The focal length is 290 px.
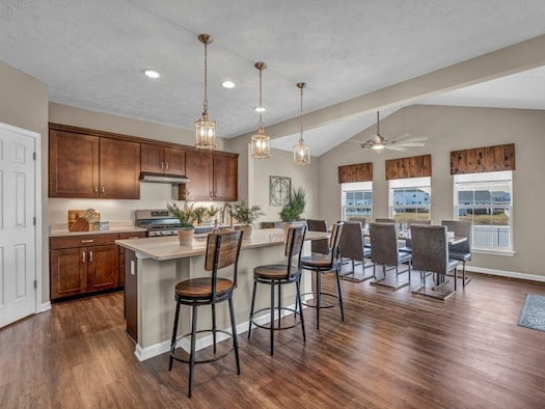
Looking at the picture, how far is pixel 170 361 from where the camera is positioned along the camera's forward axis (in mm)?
2279

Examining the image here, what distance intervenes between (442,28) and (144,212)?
473cm

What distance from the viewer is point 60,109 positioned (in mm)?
4314

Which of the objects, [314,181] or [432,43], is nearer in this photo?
[432,43]

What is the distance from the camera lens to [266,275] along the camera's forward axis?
8.65 ft

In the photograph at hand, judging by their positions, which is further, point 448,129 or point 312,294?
point 448,129

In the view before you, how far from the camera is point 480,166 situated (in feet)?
17.6

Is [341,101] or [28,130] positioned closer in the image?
[28,130]

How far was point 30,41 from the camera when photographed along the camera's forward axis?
2.70 m

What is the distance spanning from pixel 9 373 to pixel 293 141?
5.98 meters

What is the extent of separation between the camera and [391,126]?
6.69 m

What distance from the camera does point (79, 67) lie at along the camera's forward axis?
3.22 m

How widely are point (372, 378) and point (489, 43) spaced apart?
3172 millimetres

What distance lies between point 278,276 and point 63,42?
295 centimetres

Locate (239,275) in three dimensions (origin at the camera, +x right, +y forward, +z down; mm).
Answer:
(-343, 2997, 732)

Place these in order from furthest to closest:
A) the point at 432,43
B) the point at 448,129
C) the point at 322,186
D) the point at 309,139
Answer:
the point at 322,186, the point at 309,139, the point at 448,129, the point at 432,43

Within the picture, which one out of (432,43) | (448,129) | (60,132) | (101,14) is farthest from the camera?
(448,129)

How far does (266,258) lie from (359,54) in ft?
7.72

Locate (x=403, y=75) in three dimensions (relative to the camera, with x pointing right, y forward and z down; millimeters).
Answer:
(1543, 3472, -1524)

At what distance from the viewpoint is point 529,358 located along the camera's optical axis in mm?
2474

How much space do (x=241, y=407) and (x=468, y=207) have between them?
18.5 ft

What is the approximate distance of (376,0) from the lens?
219cm

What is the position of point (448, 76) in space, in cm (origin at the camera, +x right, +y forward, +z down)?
(196, 327, -142)
